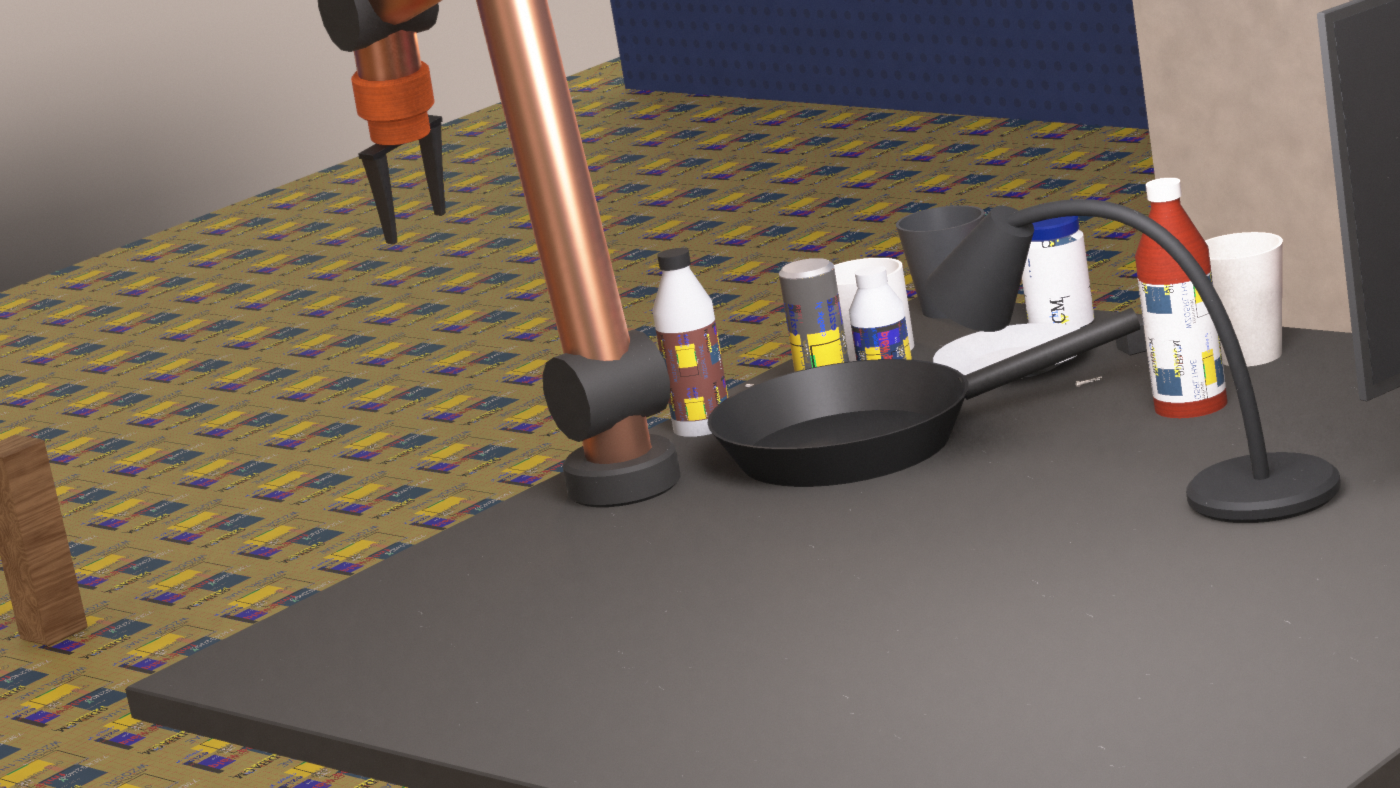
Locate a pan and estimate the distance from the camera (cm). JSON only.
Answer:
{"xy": [872, 411], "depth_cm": 316.1}

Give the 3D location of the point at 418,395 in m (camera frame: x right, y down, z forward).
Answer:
(-0.539, 0.003, 6.470)

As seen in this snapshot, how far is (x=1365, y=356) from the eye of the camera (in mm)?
2676

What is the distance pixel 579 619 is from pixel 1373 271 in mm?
700

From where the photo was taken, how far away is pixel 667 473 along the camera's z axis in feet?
9.989

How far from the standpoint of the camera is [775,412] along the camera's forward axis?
3159 millimetres

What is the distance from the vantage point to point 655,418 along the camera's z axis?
608.9 centimetres

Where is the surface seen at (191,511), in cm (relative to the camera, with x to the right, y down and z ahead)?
(-90.5, 20.9, 601.7)

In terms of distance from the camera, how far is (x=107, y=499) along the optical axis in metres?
6.165

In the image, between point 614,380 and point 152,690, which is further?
point 614,380

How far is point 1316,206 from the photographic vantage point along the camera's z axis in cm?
577.3

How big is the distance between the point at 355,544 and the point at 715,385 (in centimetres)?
260.0

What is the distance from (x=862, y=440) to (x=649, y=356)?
0.216 m

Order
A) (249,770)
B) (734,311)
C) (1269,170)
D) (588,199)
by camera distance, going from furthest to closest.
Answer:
(734,311) → (1269,170) → (249,770) → (588,199)

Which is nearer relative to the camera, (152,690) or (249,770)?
(152,690)

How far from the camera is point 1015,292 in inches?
112.84

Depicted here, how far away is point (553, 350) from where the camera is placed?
6610mm

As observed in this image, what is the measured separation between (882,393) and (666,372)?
0.779 ft
